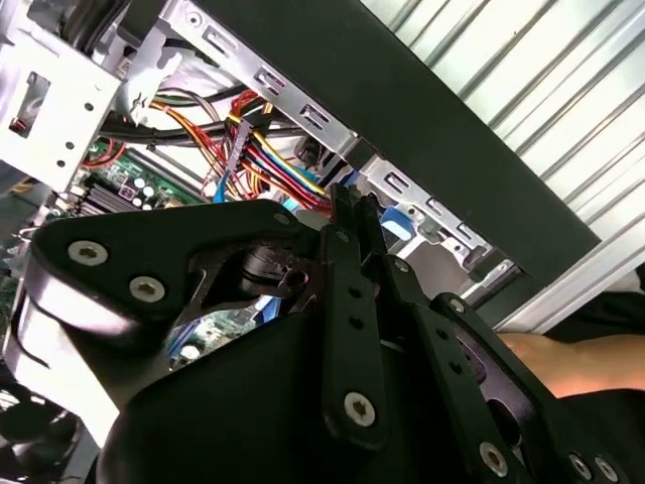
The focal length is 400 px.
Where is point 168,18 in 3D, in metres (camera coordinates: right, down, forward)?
(-0.054, -0.078, 0.139)

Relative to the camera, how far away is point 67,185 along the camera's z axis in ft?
0.571

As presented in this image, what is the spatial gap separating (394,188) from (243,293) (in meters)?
0.097

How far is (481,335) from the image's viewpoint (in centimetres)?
11.1

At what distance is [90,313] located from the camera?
0.066m

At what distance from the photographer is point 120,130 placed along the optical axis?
0.824 ft

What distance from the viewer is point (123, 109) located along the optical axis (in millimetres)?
255

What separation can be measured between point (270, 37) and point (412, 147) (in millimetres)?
69

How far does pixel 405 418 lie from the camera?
7.5cm

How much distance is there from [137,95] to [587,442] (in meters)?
0.276

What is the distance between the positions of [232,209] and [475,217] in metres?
0.123

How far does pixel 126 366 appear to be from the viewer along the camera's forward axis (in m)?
0.069

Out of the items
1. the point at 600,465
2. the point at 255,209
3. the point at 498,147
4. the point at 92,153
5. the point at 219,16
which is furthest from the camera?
the point at 92,153

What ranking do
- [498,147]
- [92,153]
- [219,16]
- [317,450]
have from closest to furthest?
[317,450] → [219,16] → [498,147] → [92,153]

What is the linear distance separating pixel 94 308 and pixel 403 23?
0.303 metres

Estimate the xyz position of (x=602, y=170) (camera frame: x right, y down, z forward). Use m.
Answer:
(0.264, -0.065, 0.371)

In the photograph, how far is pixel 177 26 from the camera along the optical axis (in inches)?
5.52

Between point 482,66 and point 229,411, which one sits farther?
point 482,66

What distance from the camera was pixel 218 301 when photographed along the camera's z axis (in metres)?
0.102

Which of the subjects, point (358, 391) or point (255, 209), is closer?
point (358, 391)

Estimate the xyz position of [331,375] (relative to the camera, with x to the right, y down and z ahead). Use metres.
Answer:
(0.002, 0.023, 0.067)

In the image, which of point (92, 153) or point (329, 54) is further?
point (92, 153)

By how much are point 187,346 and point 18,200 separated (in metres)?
0.207
